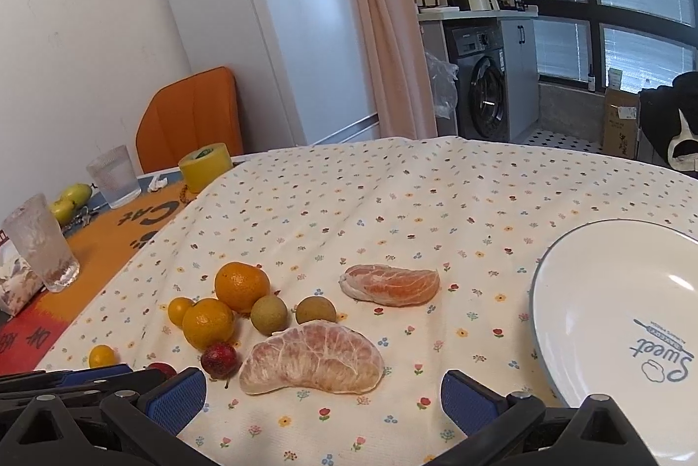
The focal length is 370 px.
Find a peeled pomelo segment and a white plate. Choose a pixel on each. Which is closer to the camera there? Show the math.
Peeled pomelo segment: at (320, 355), depth ~ 22.0 cm
White plate: at (619, 290), depth ~ 19.6 cm
Comparison: 19.6 < 22.0
Closer: white plate
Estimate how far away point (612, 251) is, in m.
0.20
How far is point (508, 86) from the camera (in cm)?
169.0
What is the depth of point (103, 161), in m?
0.56
